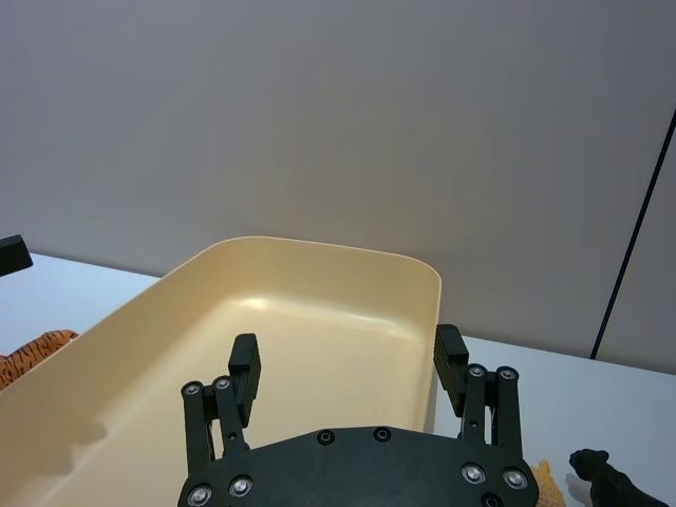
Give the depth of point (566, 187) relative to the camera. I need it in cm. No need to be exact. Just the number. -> 37
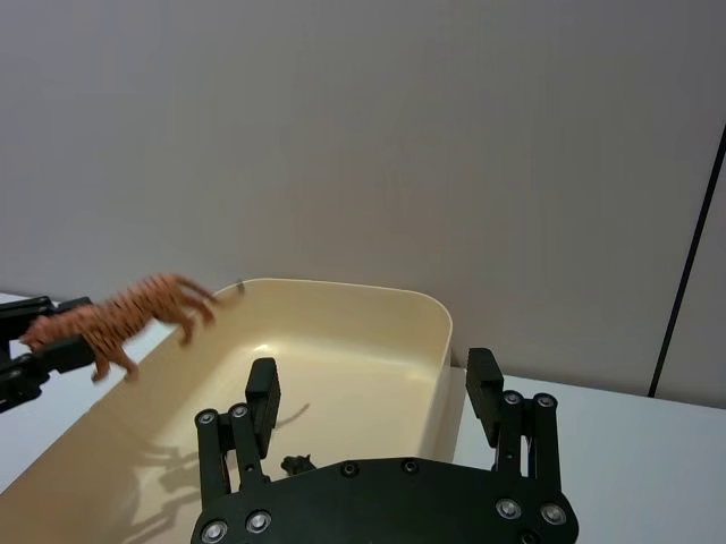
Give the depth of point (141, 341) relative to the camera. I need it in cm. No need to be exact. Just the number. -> 55
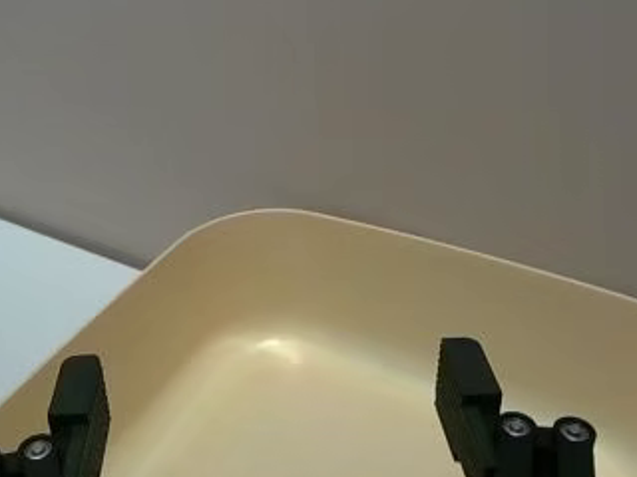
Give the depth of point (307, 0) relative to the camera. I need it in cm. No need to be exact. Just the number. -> 32
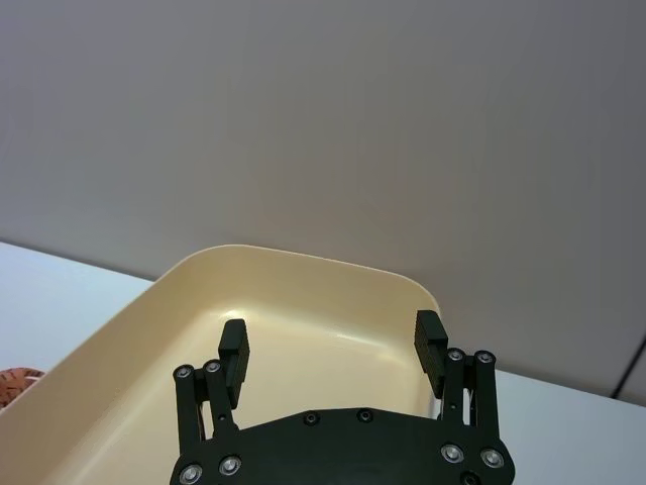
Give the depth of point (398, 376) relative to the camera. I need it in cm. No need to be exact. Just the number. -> 37
